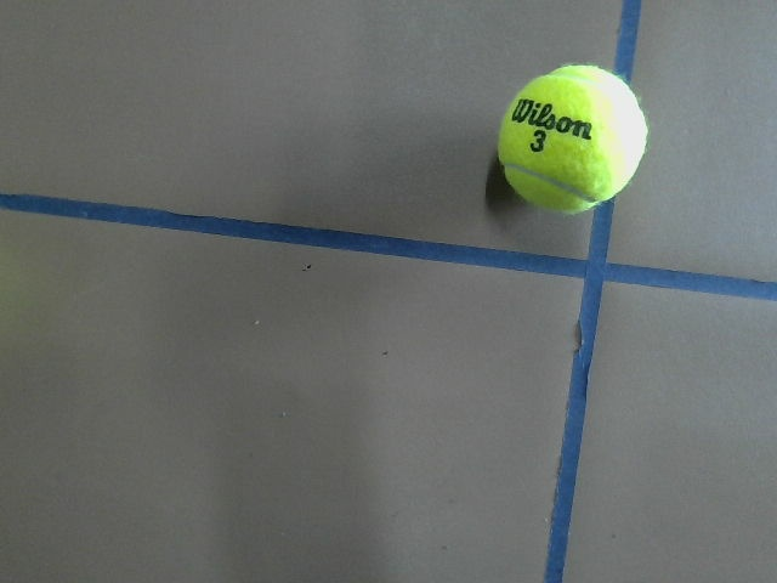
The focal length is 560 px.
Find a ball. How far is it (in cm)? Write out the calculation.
Pixel: (573, 134)
Endpoints: (543, 76), (600, 202)
Size in pixels = sqrt((600 - 543)^2 + (202 - 76)^2) = 138 px
Physical size: about 6.4 cm
Distance from the camera = focal length * physical size / size in pixels = 560 * 6.4 / 138 = 26.0 cm
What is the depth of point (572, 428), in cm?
31.4
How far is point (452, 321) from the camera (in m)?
0.315
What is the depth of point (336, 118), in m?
0.314
